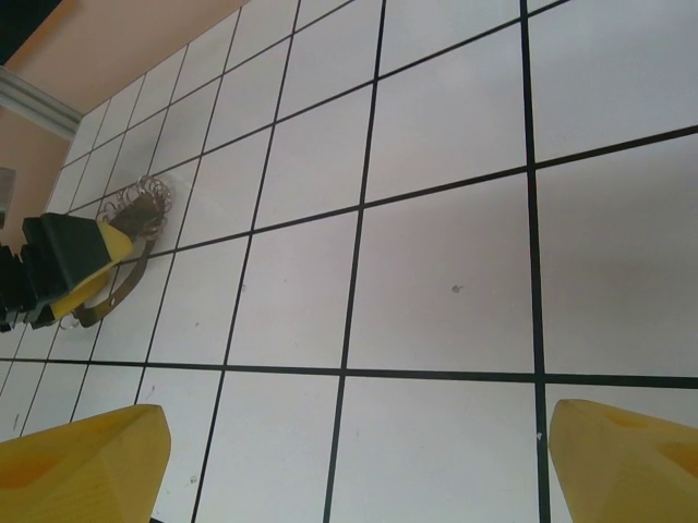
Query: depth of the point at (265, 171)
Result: Looking through the camera, the point at (265, 171) is about 34.0 centimeters away.
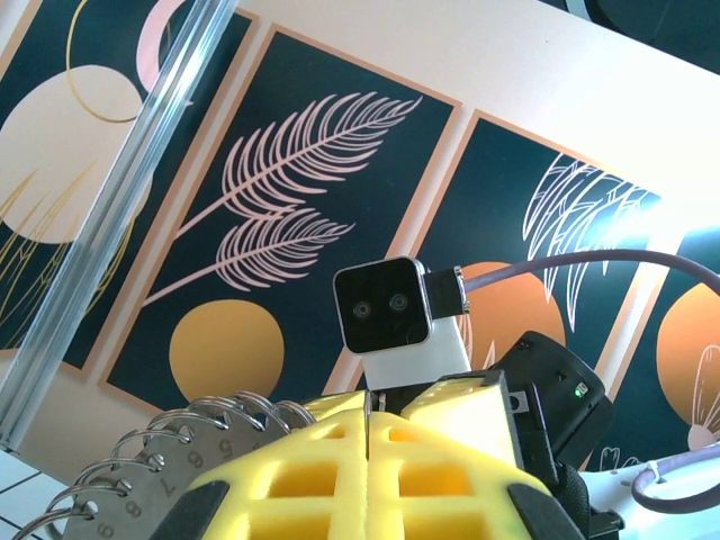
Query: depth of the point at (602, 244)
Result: Looking through the camera, the point at (602, 244) is about 66.4 centimeters away.
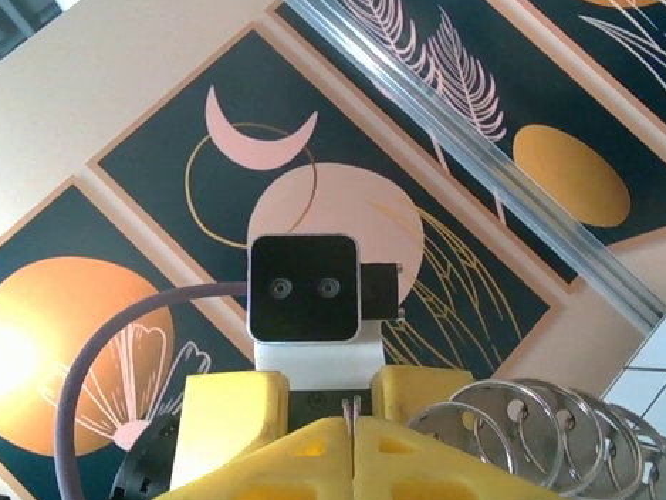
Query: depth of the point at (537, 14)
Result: Looking through the camera, the point at (537, 14) is about 56.3 centimeters away.
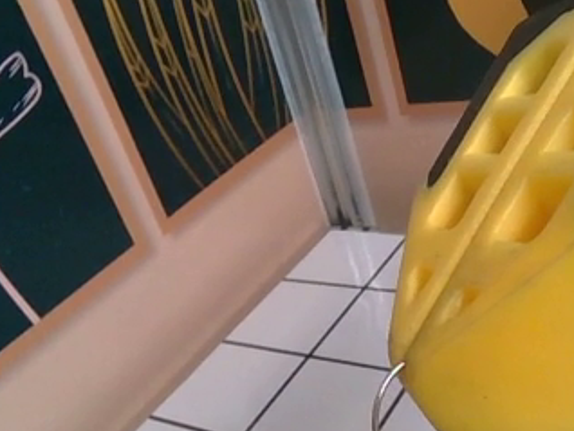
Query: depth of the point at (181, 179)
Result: Looking through the camera, the point at (181, 179) is about 66.7 centimeters away.
